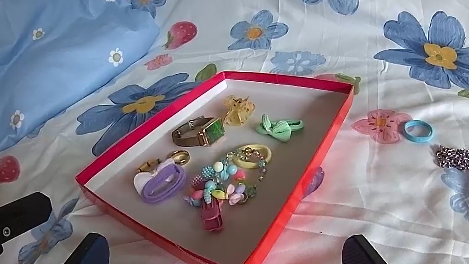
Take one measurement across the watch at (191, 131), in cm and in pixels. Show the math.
Real span: about 6.5 cm
Edge pixels: (171, 132), (224, 130)
Span in pixels = sqrt((224 - 171)^2 + (132 - 130)^2) = 53 px
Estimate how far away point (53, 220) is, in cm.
26.4
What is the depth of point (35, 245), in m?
0.236
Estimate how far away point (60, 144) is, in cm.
43.3
